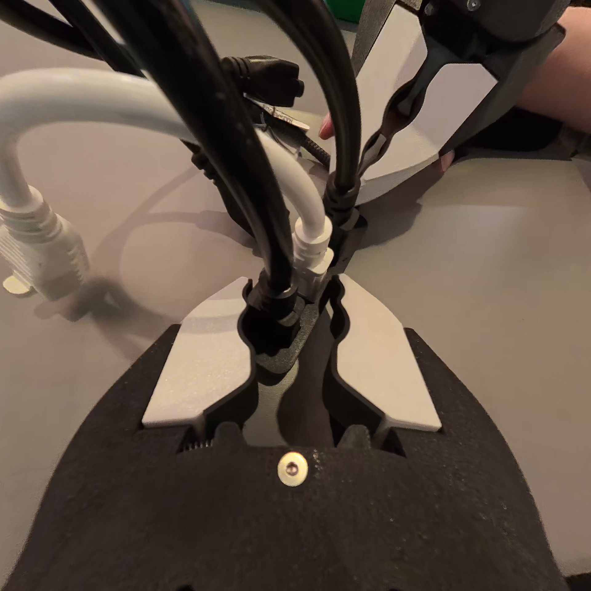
How far from the camera would you say point (98,162) is?
Answer:
7.4 inches
Quick sanity check: point (118,256) more than 3 inches out from the camera?
Answer:
yes
Estimate depth: point (302,399).
Answer:
5.7 inches
Which is nearer to us in this shot, point (41,64) or point (64,338)?
Answer:
point (64,338)
Give the depth of point (77,177) relative to the camera.
Answer:
7.1 inches
